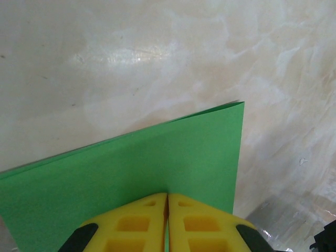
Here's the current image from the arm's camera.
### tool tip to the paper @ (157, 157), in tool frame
0.4 centimeters to the left; 2.5 centimeters up; 0.0 centimeters back.

